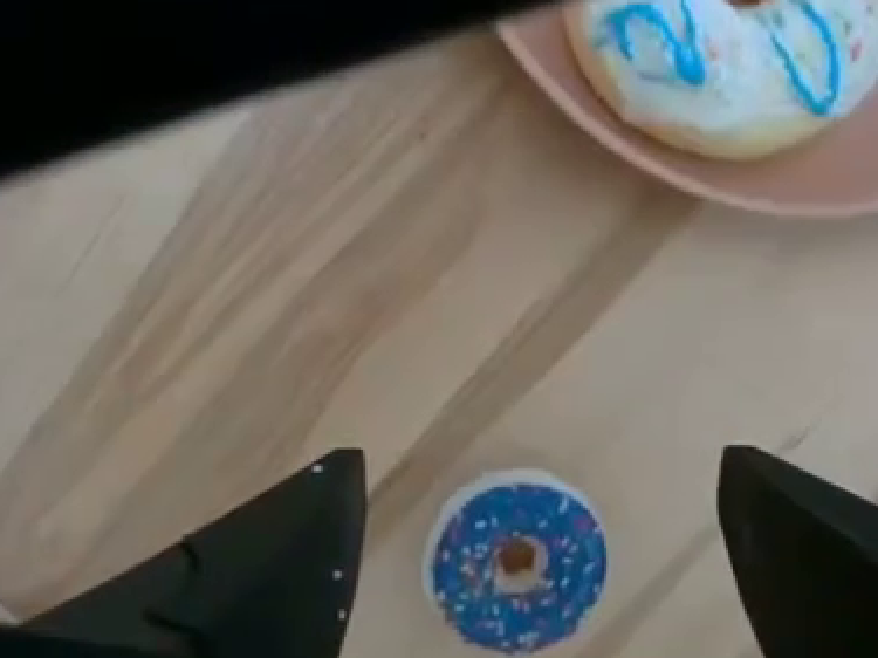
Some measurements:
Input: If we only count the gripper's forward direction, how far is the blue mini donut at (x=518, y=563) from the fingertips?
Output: Around 7.3 centimetres to go.
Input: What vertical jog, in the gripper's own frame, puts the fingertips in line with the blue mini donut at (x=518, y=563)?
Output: It's 6.5 centimetres down in the gripper's frame.
